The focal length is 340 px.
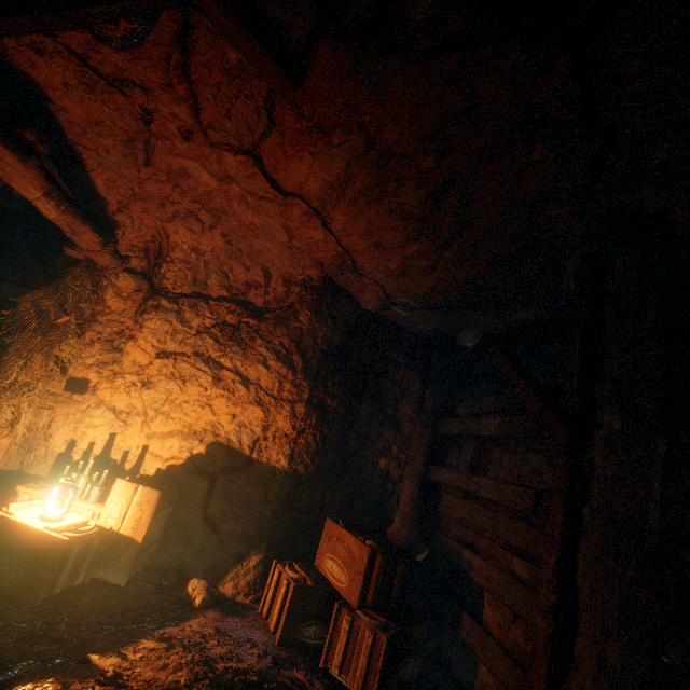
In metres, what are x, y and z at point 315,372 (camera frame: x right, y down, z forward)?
(-0.48, 0.45, 5.62)

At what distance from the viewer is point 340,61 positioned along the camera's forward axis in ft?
7.28

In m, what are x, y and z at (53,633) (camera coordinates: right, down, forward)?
(-2.64, 2.61, 3.12)

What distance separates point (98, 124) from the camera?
3518 millimetres

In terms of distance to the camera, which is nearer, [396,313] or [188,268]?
[188,268]

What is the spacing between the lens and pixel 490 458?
14.8 ft

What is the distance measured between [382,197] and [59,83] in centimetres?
306

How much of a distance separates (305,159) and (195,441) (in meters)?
4.31

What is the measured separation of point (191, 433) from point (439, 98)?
204 inches

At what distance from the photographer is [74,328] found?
16.1 feet

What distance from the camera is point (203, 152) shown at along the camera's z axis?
349cm

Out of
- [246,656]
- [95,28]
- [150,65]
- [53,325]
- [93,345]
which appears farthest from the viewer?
[93,345]

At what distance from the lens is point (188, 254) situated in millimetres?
4957

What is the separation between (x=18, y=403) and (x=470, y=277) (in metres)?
5.88

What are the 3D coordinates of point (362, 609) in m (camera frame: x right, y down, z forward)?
(0.19, 2.89, 3.76)

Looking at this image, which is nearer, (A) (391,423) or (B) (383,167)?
(B) (383,167)

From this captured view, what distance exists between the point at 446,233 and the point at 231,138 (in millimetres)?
2241

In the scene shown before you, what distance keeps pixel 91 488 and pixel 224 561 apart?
6.48ft

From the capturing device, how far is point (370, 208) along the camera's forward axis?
342cm

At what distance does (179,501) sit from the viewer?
5.05 metres

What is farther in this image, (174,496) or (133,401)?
(133,401)

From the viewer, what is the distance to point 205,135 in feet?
10.5

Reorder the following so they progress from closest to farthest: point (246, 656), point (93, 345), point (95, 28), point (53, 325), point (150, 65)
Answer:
point (95, 28)
point (150, 65)
point (246, 656)
point (53, 325)
point (93, 345)
